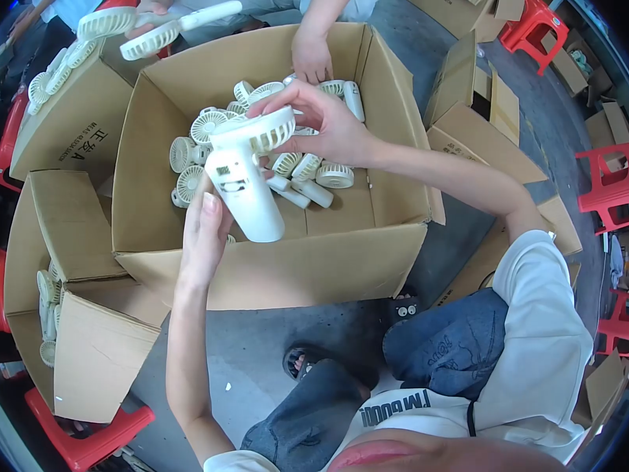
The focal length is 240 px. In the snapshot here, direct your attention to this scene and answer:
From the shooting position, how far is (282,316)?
0.593m

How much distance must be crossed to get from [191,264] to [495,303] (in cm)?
32.3

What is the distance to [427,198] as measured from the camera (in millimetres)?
309

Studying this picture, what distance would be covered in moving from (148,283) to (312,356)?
429 mm

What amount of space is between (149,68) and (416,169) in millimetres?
600

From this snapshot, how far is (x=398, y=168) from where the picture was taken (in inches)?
10.30

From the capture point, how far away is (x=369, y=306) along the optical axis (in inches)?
23.99

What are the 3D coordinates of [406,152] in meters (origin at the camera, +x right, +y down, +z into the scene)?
(0.108, -0.097, 0.255)

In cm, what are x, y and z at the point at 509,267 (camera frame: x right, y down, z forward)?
(20.6, 3.3, 19.1)

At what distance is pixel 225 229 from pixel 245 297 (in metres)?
0.197

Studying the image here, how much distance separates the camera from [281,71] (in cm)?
51.3

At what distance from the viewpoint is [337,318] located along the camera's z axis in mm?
608

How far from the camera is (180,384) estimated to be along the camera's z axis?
0.237 meters

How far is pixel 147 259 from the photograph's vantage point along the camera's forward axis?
0.328 meters

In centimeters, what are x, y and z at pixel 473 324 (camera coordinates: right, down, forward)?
(17.3, 9.4, 20.7)

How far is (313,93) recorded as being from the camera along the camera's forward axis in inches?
8.25
